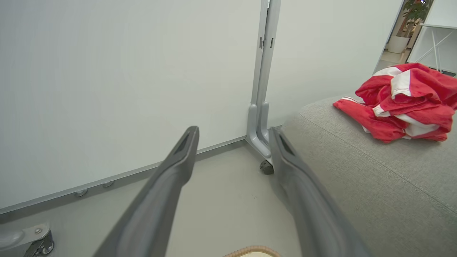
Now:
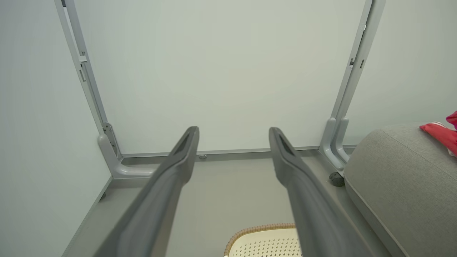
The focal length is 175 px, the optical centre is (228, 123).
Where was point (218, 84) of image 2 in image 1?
[96, 85]
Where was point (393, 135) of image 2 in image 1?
[311, 118]
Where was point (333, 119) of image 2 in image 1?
[254, 105]
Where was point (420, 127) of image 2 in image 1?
[333, 105]
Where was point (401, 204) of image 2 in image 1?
[329, 192]
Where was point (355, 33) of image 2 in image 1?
[260, 8]
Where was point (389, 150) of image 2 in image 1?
[309, 136]
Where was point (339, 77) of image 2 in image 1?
[251, 60]
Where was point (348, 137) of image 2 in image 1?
[271, 121]
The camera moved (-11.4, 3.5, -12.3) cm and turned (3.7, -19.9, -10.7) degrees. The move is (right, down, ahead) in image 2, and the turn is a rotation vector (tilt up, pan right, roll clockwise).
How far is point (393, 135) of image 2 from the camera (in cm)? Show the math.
Same point in image 1: (311, 118)
Lens distortion: too large to triangulate
Depth ≈ 49.4 cm
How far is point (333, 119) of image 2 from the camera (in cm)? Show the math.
Same point in image 1: (254, 105)
Lens distortion: small
With the camera's turn undone = (254, 105) rotated by (-3.7, 19.9, 10.7) degrees = (324, 127)
Disparity in x = 324 - 333 = -9 px, too small to triangulate
Depth ≈ 78.6 cm
